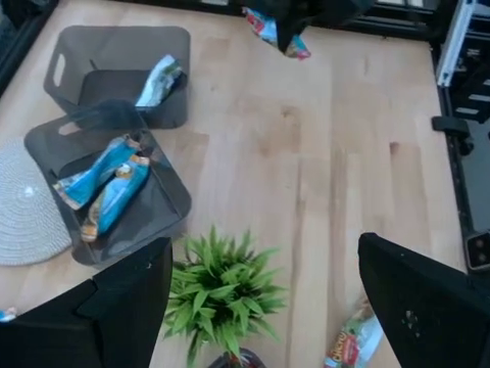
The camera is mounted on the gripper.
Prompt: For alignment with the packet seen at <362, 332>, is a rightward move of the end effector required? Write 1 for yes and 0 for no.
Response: 1

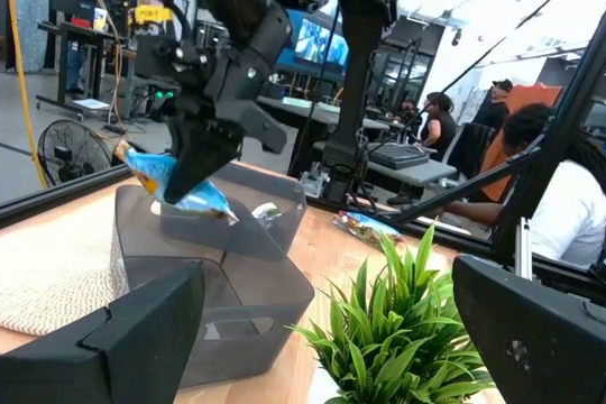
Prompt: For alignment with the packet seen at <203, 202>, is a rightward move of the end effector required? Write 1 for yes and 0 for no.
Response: 0

